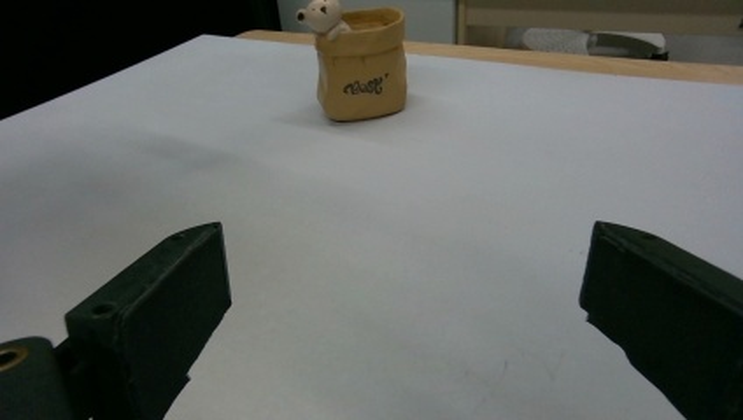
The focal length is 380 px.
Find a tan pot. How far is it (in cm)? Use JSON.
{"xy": [363, 65], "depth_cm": 30.3}
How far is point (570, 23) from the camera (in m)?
1.247
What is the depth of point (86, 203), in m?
0.294
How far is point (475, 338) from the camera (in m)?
0.173
